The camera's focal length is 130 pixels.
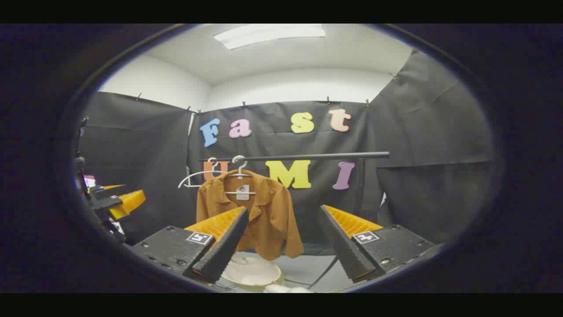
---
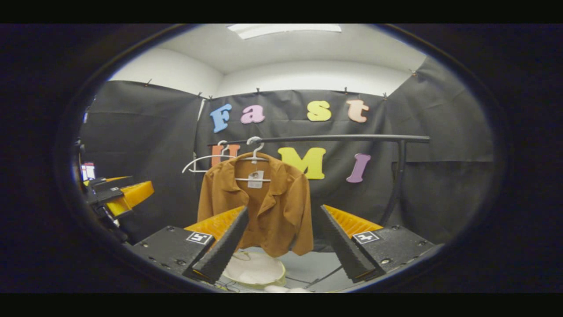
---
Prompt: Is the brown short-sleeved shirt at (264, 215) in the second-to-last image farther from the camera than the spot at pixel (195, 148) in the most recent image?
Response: no

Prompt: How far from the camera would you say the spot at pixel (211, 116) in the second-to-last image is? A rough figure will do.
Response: 113 centimetres

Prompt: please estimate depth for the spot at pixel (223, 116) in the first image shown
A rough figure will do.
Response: 112 centimetres

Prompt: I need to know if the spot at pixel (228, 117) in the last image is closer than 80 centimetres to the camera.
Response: no

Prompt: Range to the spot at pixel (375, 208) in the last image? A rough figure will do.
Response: 78 centimetres

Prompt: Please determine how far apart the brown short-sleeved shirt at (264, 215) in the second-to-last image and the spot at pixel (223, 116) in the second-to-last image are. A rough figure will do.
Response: 111 centimetres

